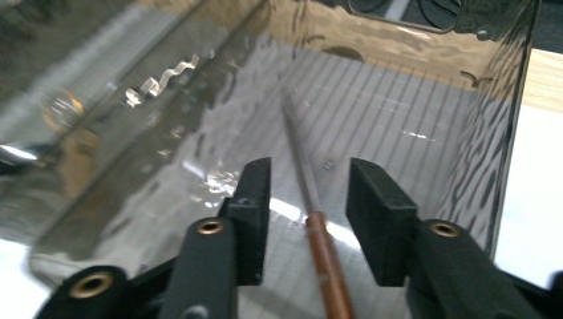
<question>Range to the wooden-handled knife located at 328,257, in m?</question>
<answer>0.166</answer>
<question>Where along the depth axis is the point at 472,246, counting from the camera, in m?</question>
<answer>0.060</answer>
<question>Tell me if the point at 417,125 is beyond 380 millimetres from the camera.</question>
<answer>no</answer>
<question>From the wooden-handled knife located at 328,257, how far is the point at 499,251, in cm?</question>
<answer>10.0</answer>
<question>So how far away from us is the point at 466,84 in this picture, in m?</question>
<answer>0.227</answer>
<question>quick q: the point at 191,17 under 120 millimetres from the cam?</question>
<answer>no</answer>
